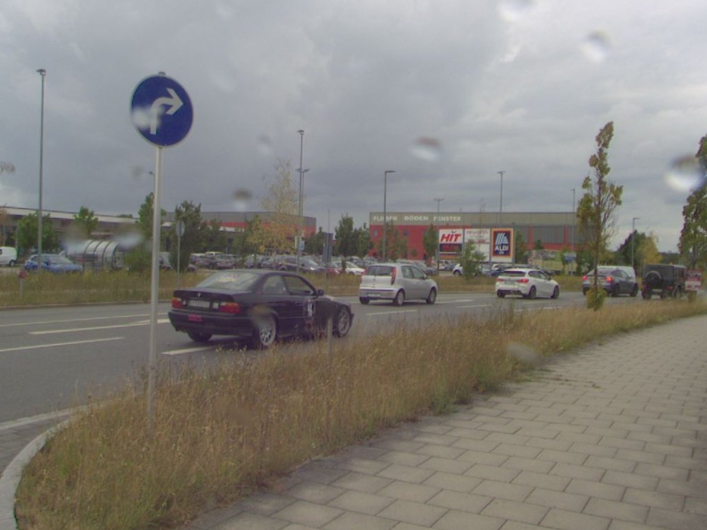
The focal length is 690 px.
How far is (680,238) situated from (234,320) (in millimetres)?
25467

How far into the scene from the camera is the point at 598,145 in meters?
20.5

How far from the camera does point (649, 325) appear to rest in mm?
19305

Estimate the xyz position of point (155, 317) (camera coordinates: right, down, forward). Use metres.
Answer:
(-4.90, 1.24, 16.70)

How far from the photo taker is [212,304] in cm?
1122

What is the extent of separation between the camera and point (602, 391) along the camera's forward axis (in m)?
8.56

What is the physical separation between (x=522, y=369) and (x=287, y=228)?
30.1 meters

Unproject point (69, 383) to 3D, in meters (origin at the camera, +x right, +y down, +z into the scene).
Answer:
(-3.48, 1.39, 8.24)

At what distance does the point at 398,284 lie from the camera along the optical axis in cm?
2412

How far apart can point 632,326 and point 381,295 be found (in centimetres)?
884

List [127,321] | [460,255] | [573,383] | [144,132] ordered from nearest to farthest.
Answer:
[144,132] < [573,383] < [127,321] < [460,255]

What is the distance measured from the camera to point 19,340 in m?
11.6

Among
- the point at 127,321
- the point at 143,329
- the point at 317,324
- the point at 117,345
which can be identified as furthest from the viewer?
the point at 127,321

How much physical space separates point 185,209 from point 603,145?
91.5 feet

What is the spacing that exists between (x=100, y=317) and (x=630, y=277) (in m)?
44.4

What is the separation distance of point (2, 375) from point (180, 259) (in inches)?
1310

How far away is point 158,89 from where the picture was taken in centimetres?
570

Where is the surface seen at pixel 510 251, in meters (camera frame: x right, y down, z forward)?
(13.28, -1.15, 59.61)

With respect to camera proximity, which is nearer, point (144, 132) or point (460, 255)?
point (144, 132)

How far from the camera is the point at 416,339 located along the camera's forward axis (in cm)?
1060

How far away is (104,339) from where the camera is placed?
12.2 metres

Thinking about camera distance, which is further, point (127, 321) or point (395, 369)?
point (127, 321)

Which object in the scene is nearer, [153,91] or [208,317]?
[153,91]
